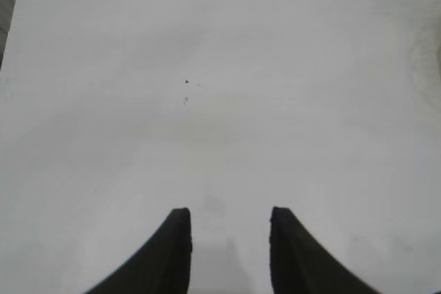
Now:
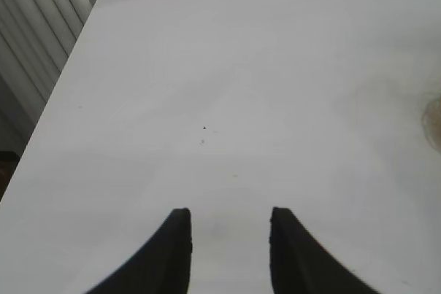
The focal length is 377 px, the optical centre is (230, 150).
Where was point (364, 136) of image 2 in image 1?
[352, 54]
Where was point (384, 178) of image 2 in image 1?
[373, 103]
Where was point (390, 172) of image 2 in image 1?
[379, 95]
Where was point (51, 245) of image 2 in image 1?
[20, 210]
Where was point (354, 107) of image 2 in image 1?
[340, 18]
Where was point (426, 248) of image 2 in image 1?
[415, 178]
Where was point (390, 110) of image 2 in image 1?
[381, 19]
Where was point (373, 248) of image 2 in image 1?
[360, 183]
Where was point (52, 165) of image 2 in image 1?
[4, 120]
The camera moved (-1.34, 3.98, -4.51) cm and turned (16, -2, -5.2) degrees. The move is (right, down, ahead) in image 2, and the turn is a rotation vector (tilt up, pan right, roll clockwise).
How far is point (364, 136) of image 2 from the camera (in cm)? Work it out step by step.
In image 1: (352, 54)
Lens distortion: small
Corrected for the turn = (352, 54) rotated by (-16, 2, 5.2) degrees = (367, 172)
Parallax in y = 172 - 136 = 36 px
Pixels from centre = 172 - 150 = 22 px
Depth = (focal length * move down - pixels from centre * move ahead) / parallax = (377 * 3.98 - 22 * (-4.51)) / 36 = (1500.46 - (-99.22)) / 36 = 1599.68 / 36 = 44.4 cm
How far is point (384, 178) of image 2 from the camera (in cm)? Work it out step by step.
In image 1: (373, 103)
Lens distortion: small
Corrected for the turn = (373, 103) rotated by (-16, 2, 5.2) degrees = (389, 223)
Parallax in y = 223 - 178 = 45 px
Pixels from centre = 223 - 150 = 73 px
Depth = (focal length * move down - pixels from centre * move ahead) / parallax = (377 * 3.98 - 73 * (-4.51)) / 45 = (1500.46 - (-329.23)) / 45 = 1829.69 / 45 = 40.7 cm
